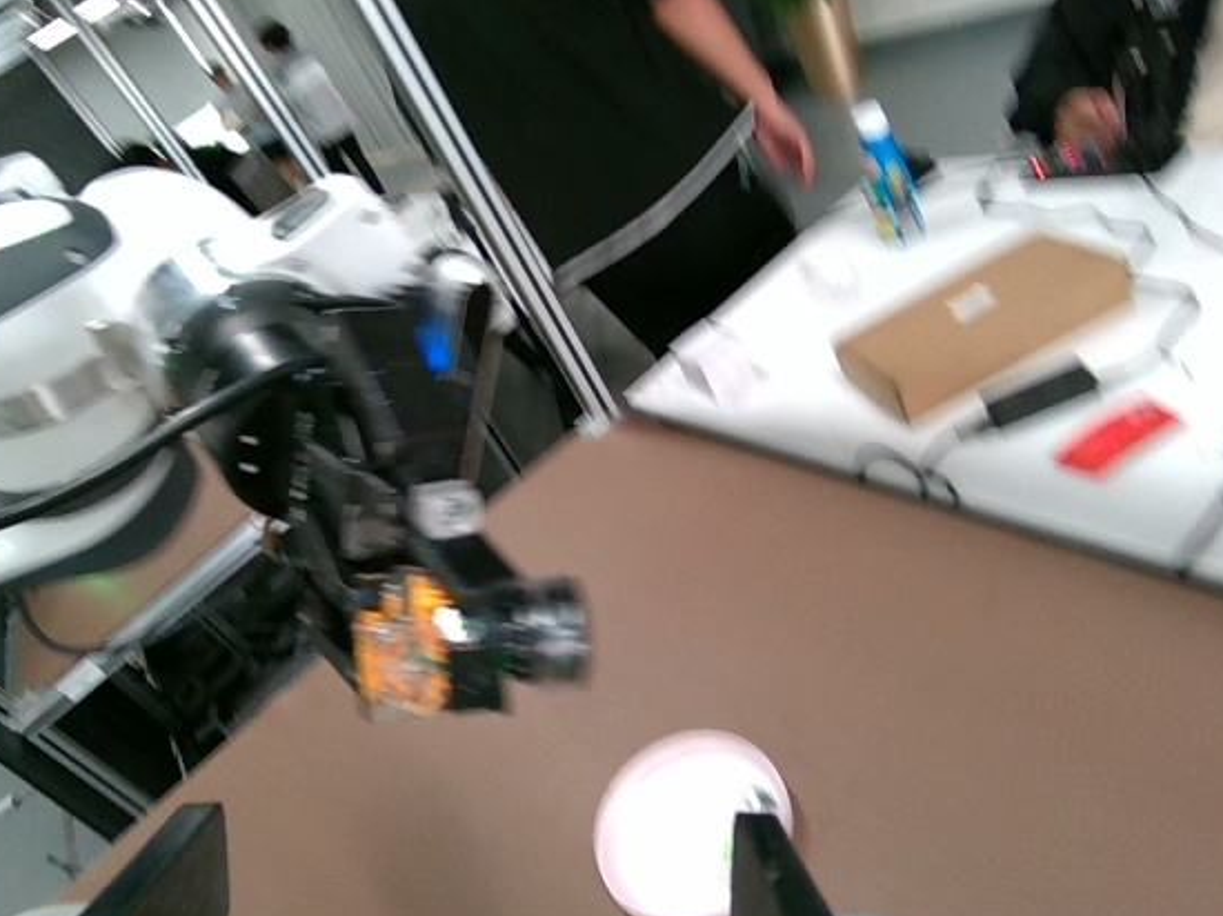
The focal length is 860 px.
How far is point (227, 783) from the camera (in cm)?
118.2
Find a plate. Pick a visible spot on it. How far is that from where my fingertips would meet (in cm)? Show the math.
Where the fingertips would meet: pixel (486, 830), depth ≈ 16.4 cm
Plate: pixel (668, 808), depth ≈ 80.4 cm
Forward = object depth - fingertip depth = 80.4 - 16.4 = 64.0 cm
Right of the fingertips ≈ 12.7 cm
Down from the fingertips ≈ 21.3 cm
Total distance = √(forward² + right² + down²) = √(64.0² + 12.7² + 21.3²) = 68.6 cm
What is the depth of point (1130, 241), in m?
1.09
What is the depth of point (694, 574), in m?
1.03
